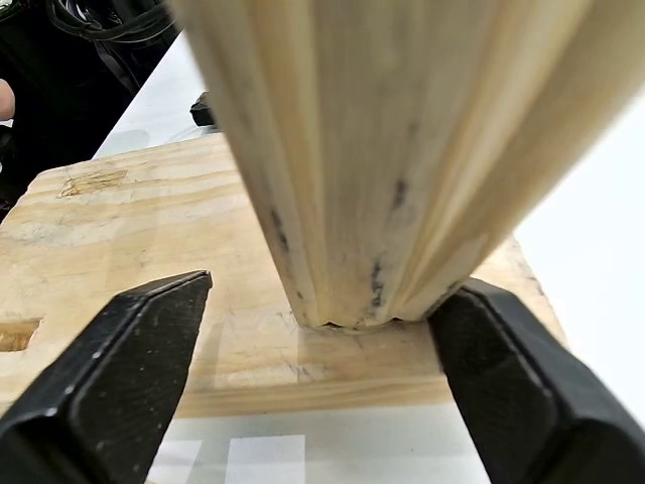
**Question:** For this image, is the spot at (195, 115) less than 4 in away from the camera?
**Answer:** nope

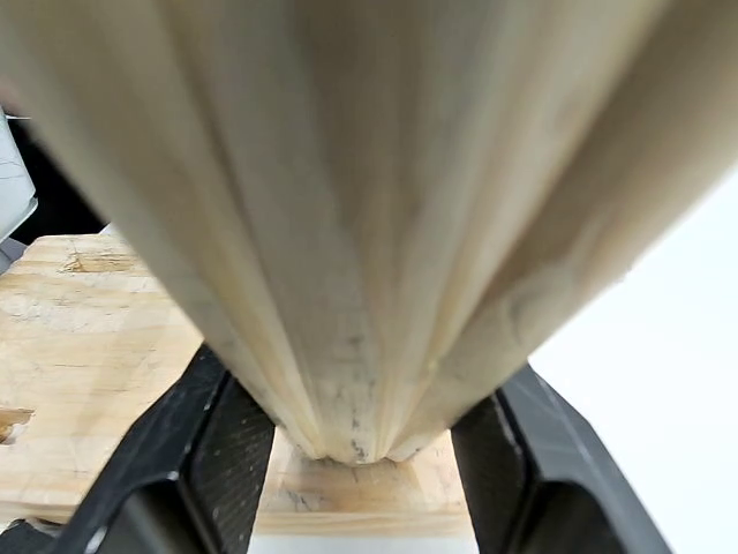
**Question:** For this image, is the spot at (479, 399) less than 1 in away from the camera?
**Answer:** nope

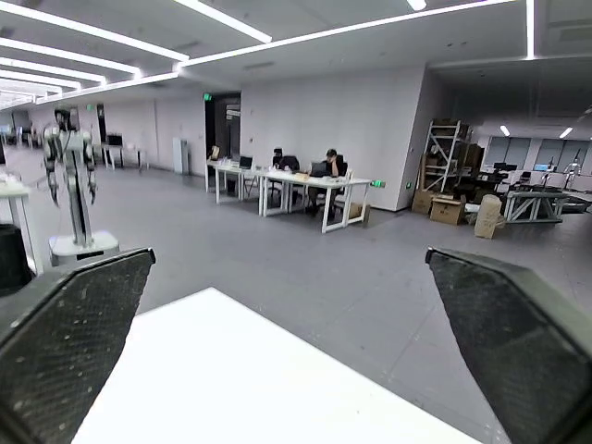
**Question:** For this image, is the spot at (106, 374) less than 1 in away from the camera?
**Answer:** nope

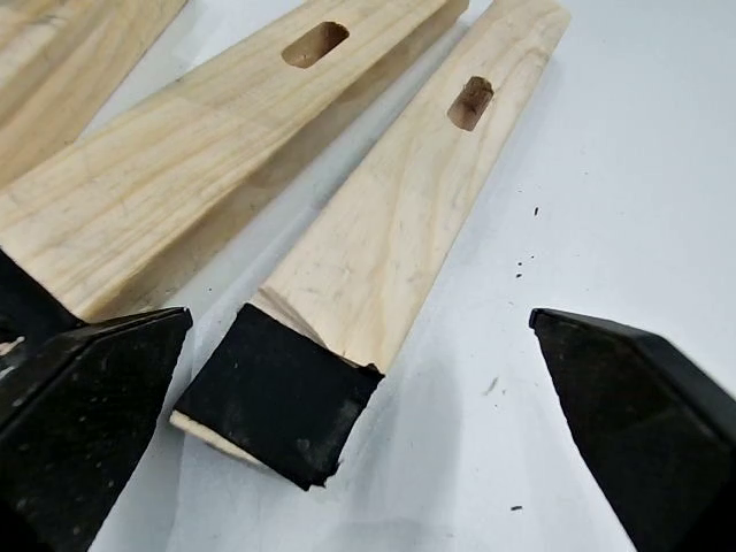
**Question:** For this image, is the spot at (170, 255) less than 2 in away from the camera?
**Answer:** nope

